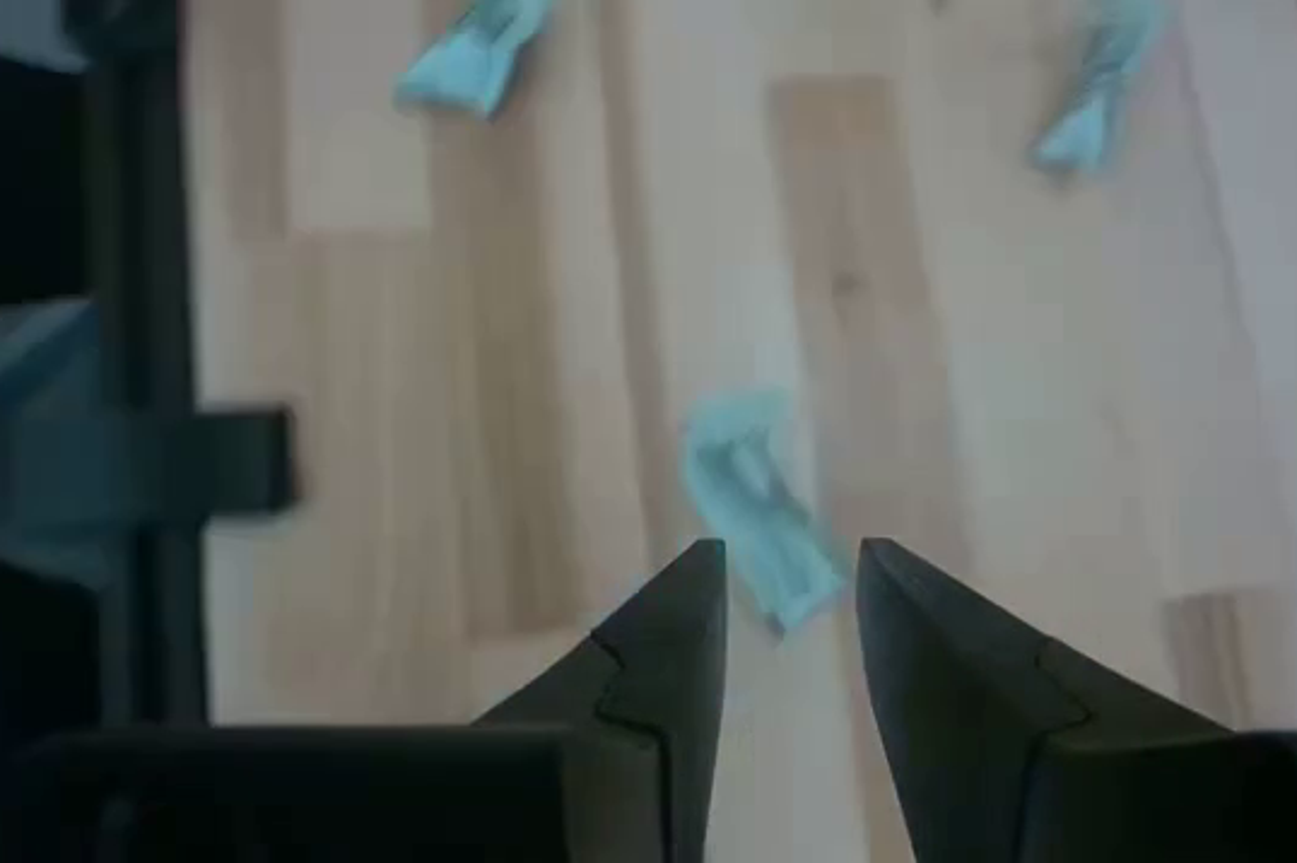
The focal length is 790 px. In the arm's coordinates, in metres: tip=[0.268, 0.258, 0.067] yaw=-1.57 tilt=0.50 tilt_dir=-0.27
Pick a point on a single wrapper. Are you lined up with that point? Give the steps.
Single wrapper: pixel (753, 507)
Spot straight below the gripper: (712, 552)
Error right in the image ~ 0.008 m
Error up in the image ~ 0.011 m
Image right, in the arm's axes = (cos(yaw), sin(yaw)) = (cos(-1.57), sin(-1.57)) = (0.001, -1.000)
Image up, in the arm's axes = (-sin(yaw), cos(yaw)) = (1.000, 0.001)
Move = error right * image right + error up * image up = 0.008 * (0.001, -1.000) + 0.011 * (1.000, 0.001) = (0.011, -0.008) m
New position = tip + move = (0.268, 0.258) + (0.011, -0.008) = (0.279, 0.250) m
Length of the move = sqrt(0.011**2 + (-0.008)**2) = 0.014 m
Lined up (within 0.02 m)? 0.014 < 0.02, so yes
